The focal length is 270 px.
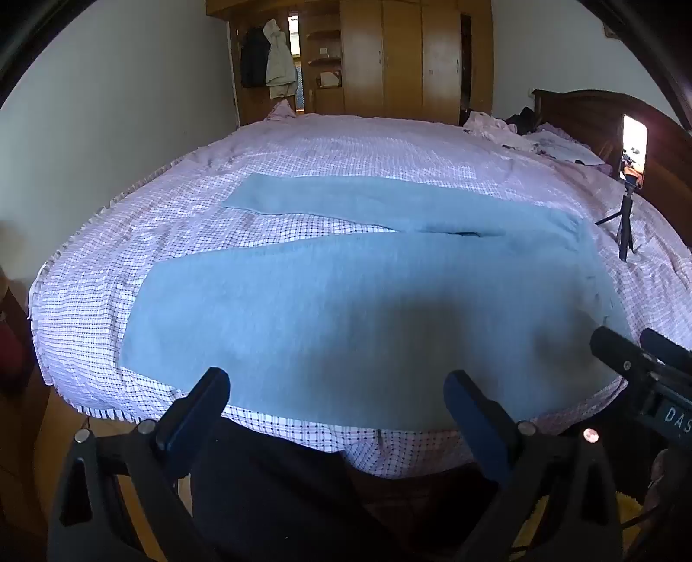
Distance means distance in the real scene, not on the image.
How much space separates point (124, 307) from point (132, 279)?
1.65 inches

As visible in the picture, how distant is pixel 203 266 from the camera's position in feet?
0.859

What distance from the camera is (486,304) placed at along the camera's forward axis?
0.223 metres

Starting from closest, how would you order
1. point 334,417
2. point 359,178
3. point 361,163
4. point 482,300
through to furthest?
point 334,417
point 482,300
point 359,178
point 361,163

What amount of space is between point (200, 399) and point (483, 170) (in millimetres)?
656

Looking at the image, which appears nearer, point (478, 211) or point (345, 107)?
point (478, 211)

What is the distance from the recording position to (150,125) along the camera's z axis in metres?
1.388

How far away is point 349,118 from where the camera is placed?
1251 millimetres

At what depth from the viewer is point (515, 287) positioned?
23.2 cm

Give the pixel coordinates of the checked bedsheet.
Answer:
(87, 276)

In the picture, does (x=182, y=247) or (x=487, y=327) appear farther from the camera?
(x=182, y=247)

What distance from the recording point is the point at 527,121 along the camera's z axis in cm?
118.8

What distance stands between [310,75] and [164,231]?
298.8cm

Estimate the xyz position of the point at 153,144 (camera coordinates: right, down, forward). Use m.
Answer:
(-1.455, -1.194, 1.489)

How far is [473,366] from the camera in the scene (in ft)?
0.631

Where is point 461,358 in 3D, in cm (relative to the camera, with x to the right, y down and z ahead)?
(10.5, 5.3, 19.8)

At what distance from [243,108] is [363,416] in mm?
3708

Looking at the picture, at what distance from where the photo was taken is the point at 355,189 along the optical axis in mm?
398
